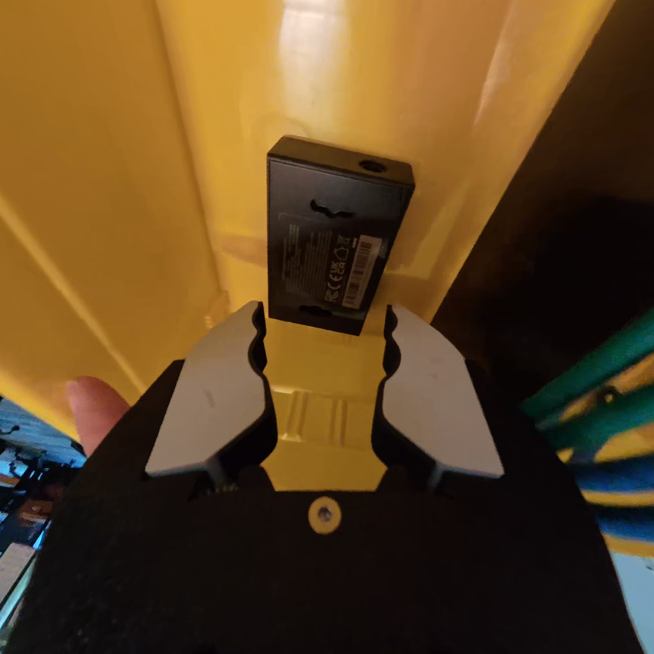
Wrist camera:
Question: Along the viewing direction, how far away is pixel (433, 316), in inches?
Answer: Roughly 6.5 in.

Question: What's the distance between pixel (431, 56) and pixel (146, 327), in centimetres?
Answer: Somewhere around 14.2 cm.

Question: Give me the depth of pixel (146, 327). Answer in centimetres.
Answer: I'd estimate 11.6 cm.

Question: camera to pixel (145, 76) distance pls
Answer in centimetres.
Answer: Around 8.9 cm.

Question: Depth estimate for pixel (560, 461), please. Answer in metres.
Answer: It's roughly 0.061 m from the lens.

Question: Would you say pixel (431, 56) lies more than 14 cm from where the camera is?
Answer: no

